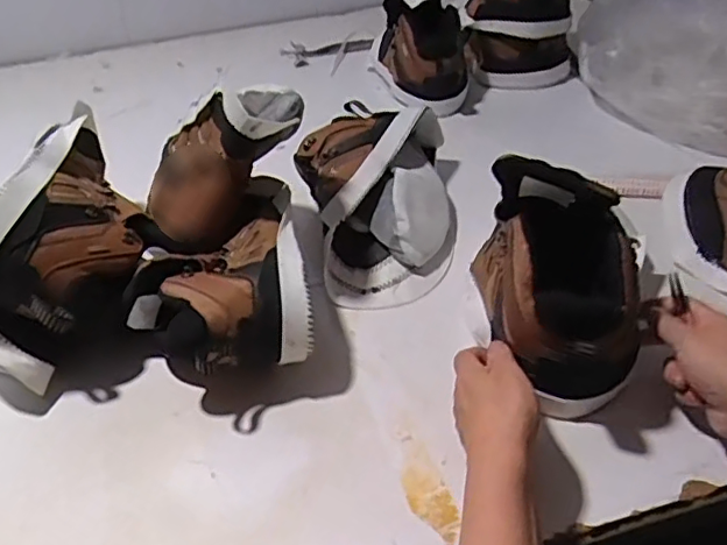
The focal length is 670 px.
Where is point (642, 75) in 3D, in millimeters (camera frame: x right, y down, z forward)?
(351, -249, 846)

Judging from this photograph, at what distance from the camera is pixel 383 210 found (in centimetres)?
69.6

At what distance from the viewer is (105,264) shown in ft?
1.86

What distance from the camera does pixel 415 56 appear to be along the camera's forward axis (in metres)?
0.94

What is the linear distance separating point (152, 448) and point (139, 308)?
126mm

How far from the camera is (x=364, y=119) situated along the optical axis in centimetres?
78.4

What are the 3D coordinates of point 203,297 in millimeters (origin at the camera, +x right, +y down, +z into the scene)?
(-128, 20, 527)

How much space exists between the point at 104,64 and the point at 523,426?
3.669 ft

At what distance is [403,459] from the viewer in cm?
51.1

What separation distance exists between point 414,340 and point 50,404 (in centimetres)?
32.7

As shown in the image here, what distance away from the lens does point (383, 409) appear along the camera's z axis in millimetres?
553

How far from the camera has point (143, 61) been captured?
1.24 m

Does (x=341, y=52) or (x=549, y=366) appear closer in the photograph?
(x=549, y=366)

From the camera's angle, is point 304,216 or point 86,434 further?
point 304,216

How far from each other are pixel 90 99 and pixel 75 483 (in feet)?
2.70

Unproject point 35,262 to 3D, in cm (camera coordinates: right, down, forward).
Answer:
(-26.6, -0.8, 53.2)

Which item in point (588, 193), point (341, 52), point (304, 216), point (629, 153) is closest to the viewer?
point (588, 193)

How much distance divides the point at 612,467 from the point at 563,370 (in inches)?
3.07

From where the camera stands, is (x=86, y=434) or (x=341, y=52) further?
(x=341, y=52)

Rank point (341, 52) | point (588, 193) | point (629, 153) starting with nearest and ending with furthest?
point (588, 193), point (629, 153), point (341, 52)

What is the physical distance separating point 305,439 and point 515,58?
2.370 ft

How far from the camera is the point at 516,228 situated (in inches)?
19.77

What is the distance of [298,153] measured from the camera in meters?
0.77
